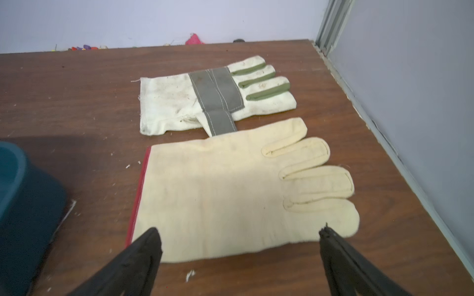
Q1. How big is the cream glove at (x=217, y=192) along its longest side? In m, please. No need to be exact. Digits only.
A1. 0.25

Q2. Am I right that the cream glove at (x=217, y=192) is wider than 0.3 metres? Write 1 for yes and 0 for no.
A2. 0

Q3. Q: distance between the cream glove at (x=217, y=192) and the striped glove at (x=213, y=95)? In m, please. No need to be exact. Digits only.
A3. 0.16

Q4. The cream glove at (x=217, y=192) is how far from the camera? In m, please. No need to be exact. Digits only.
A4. 0.19

